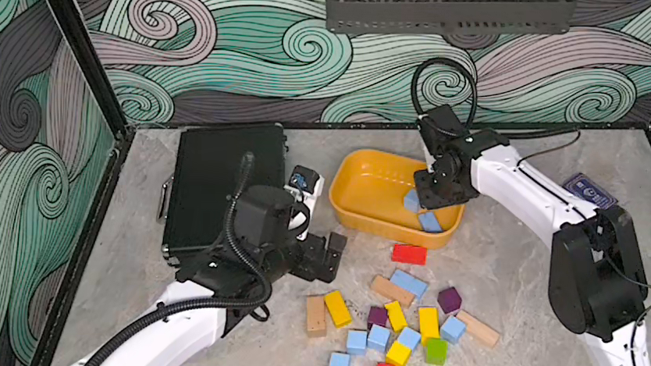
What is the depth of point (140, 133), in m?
1.24
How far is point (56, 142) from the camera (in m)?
1.04
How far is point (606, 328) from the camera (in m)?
0.63
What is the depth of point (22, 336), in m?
0.93
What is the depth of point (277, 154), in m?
1.14
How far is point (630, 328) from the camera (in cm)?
63.2
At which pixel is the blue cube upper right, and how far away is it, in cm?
(453, 328), 91.6 cm
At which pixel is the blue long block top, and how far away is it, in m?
(409, 282), 0.983 m
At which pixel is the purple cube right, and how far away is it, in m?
(449, 300), 0.951 m
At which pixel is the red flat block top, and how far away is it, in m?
(402, 254), 1.027 m
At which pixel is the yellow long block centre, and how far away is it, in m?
(428, 322), 0.933 m
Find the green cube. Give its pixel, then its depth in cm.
(435, 352), 91.6 cm
